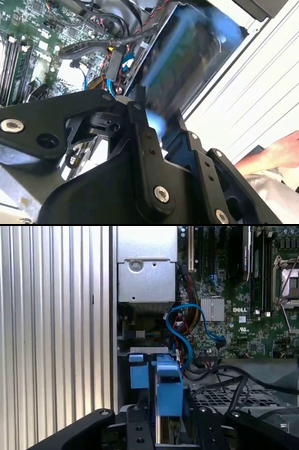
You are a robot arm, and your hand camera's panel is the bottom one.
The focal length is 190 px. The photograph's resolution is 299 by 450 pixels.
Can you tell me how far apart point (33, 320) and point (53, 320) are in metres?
0.039

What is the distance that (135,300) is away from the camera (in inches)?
7.93

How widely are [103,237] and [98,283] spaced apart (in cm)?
9.1

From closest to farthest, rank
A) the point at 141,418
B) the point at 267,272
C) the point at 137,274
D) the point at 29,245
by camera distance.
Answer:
the point at 141,418
the point at 137,274
the point at 267,272
the point at 29,245

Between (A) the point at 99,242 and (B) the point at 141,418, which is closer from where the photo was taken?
(B) the point at 141,418

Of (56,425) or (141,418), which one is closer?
(141,418)

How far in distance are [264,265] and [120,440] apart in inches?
14.55

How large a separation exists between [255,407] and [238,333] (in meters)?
0.137

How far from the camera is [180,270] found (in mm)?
284

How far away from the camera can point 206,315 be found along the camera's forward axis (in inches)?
13.41

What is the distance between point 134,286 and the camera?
0.659ft

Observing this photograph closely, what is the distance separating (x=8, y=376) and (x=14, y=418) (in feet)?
0.278

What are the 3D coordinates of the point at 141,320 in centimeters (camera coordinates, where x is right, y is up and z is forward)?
(-1.5, 3.7, 34.6)

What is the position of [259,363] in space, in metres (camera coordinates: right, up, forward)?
(0.218, -0.045, 0.364)

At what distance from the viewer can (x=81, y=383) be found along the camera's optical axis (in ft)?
1.198

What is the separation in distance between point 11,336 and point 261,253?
1.627ft

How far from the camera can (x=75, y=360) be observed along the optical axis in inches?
14.36

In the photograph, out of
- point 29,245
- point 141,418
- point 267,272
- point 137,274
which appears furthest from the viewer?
point 29,245

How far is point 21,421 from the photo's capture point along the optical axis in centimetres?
36.4

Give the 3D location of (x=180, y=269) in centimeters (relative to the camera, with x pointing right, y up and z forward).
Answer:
(4.9, 10.8, 28.2)

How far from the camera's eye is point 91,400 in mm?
366

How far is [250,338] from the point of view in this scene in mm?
350

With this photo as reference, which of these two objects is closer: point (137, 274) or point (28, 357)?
point (137, 274)
